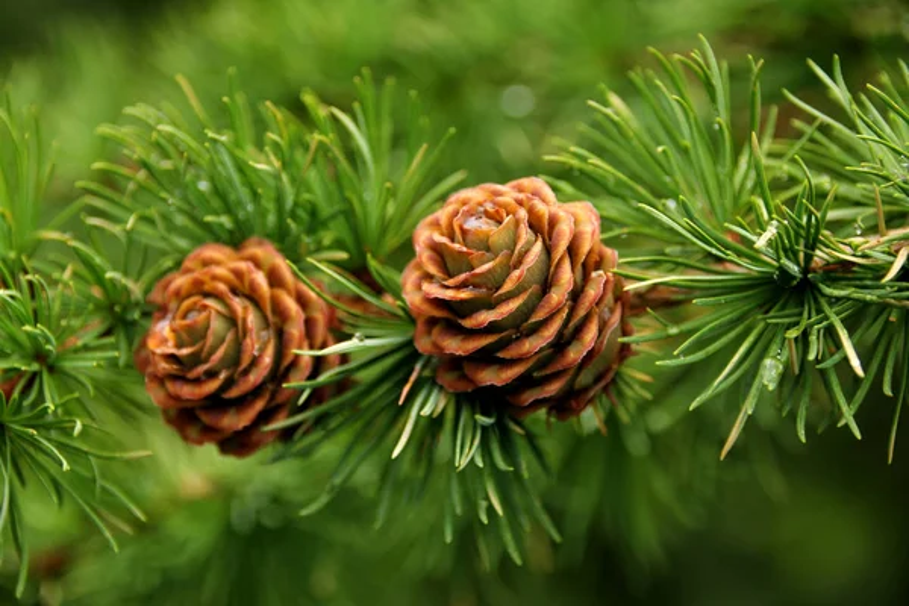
Q: Are the camera and the large pine cone near x=518, y=297 separated by more than 300 millimetres? Return a boolean.
A: false
Q: Find the depth of the spot at x=205, y=161. Use millimetres.
A: The camera is 184 millimetres from the spot at x=205, y=161.
Q: How far does the camera sit from the spot at x=431, y=278 (millimetres)?
A: Somewhere near 171 millimetres.
Q: Work out how far the spot at x=311, y=173 is from the camera's viewpoint. Use millimetres.
A: About 191 millimetres from the camera.
